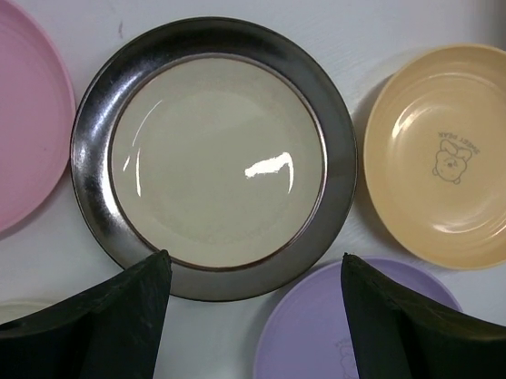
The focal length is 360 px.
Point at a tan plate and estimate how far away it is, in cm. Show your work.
Pixel: (463, 147)
Edges: (462, 45), (462, 268)
Size in the image = 268 - 45 = 223 px
True size ≈ 20.0 cm
Distance = focal length · true size / size in the image = 360 · 20.0 / 223 = 32.3 cm
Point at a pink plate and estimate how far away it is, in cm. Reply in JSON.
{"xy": [27, 99], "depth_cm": 28.2}
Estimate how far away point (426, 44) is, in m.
0.33
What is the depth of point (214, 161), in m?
0.31
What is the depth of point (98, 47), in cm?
29.3
